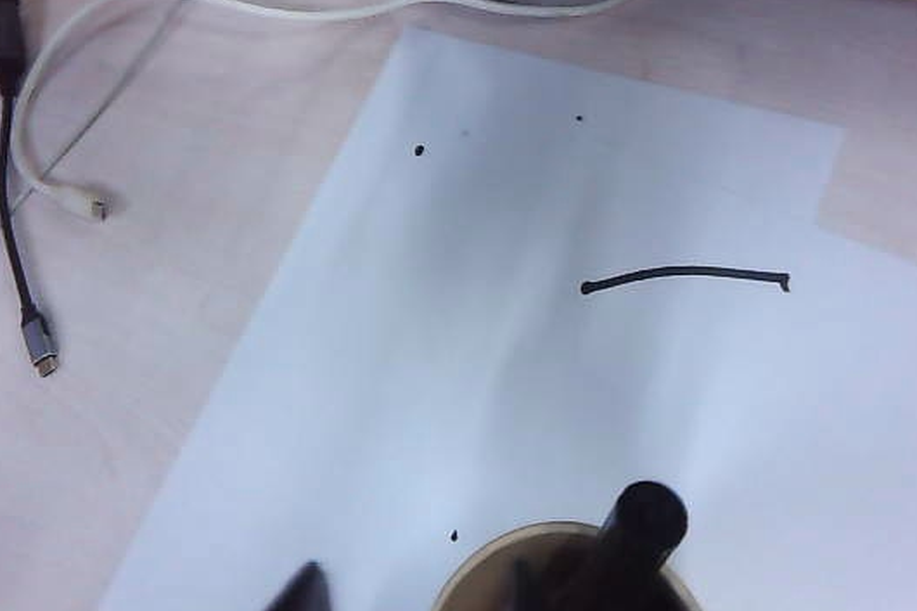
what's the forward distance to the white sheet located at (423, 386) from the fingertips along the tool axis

About 18.8 cm, forward only.

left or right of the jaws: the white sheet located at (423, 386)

Easy: left.

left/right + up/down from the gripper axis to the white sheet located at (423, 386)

It's 2.5 cm left and 13.1 cm down in the gripper's frame.

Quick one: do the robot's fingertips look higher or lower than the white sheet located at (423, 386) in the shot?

The robot's fingertips are lower in the shot.

